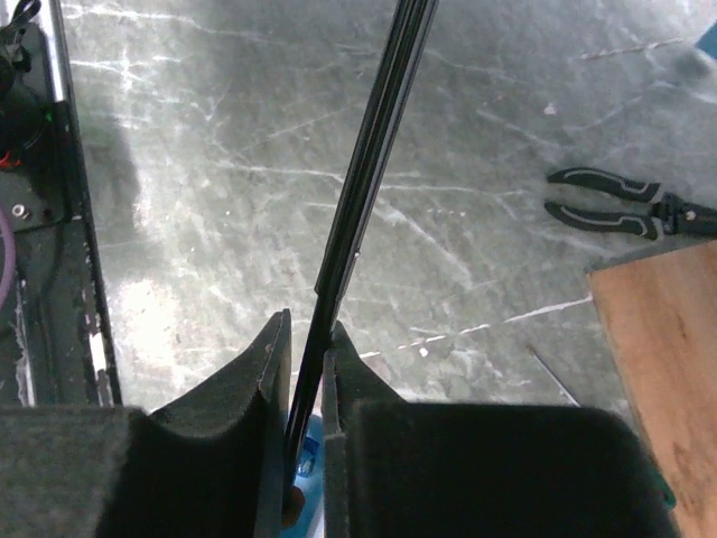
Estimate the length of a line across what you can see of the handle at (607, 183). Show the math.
Physical span ≈ 9.7 cm
Edges: (557, 172), (661, 196)
Span in pixels = sqrt((661 - 557)^2 + (196 - 172)^2) = 107 px
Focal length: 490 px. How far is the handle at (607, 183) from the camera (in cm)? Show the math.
Distance from the camera = focal length * physical span / span in pixels = 490 * 9.7 / 107 = 44.4 cm
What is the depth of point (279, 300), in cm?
42.0
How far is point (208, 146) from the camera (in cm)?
44.4
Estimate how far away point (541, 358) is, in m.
0.416
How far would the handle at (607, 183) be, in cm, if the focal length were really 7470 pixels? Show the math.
Distance from the camera = focal length * physical span / span in pixels = 7470 * 9.7 / 107 = 677.2 cm
